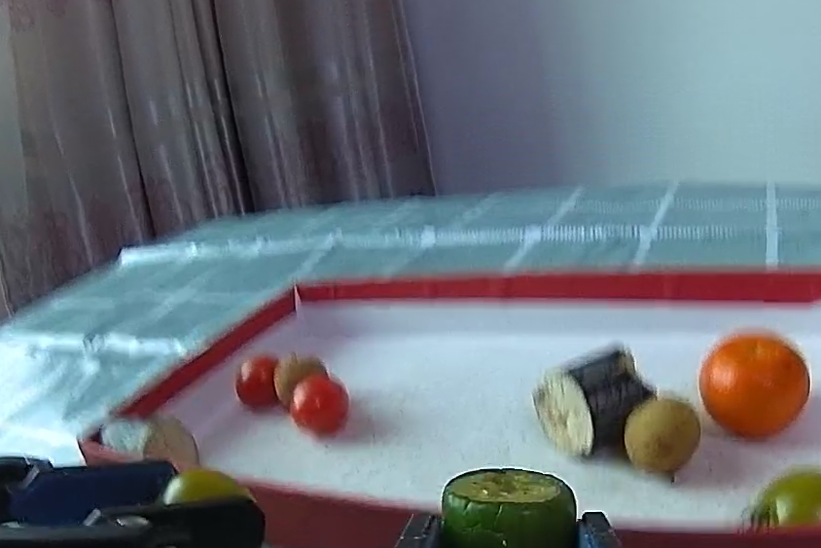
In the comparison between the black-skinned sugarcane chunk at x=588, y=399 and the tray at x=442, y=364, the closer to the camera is the black-skinned sugarcane chunk.
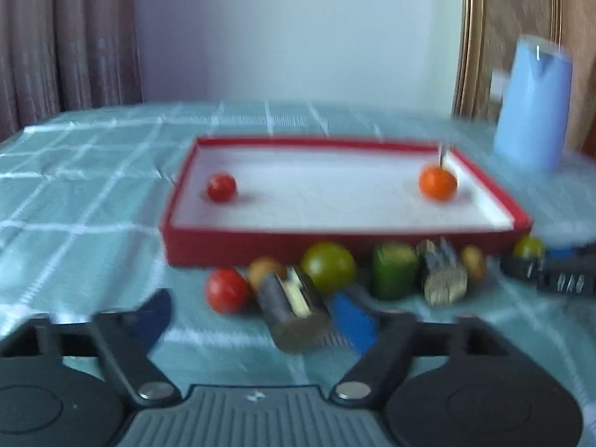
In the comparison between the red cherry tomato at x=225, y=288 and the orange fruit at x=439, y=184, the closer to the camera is the red cherry tomato.
